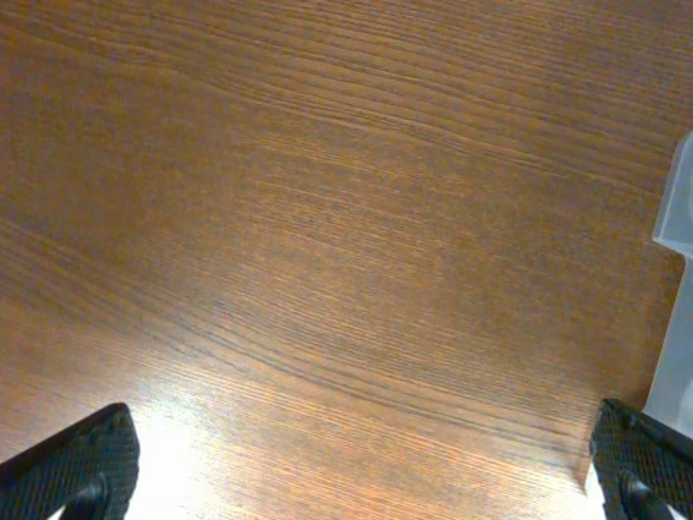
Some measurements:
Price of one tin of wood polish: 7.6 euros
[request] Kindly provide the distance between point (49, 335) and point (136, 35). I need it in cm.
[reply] 21.2
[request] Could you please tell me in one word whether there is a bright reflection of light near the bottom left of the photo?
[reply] Yes
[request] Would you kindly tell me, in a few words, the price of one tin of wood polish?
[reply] 7.6 euros
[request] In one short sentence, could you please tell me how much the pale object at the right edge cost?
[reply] I'm sorry, but the photo doesn't show what it cost.
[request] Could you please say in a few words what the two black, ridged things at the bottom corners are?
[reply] The gripper's fingers
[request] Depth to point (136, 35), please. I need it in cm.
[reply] 29.5
